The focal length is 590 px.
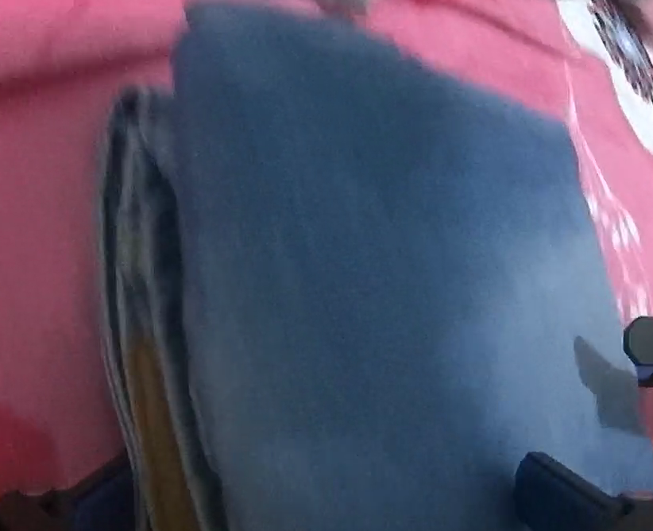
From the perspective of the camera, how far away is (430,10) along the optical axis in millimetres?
284

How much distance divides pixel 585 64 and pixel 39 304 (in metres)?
0.42

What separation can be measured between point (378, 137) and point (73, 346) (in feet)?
0.30

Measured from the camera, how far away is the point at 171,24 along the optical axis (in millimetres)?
180

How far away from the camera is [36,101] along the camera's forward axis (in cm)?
14.6

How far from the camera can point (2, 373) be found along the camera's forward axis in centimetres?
12.4

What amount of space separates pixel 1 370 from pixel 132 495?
0.141ft

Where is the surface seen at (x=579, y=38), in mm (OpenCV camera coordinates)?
(200, -186, 424)

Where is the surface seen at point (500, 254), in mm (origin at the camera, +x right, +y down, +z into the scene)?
(54, -4, 181)

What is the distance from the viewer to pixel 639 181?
16.20 inches

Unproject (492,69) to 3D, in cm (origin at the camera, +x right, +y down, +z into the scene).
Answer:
(9.0, -11.0, 30.9)

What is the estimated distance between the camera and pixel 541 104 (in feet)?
1.11

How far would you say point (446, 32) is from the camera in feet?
0.94

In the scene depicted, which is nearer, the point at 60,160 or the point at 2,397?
the point at 2,397

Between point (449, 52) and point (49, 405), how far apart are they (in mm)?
243

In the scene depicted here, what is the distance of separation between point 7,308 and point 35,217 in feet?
0.08

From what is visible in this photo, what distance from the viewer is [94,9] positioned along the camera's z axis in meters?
0.16

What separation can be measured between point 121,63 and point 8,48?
0.118 ft

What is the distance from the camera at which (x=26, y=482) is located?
0.12m
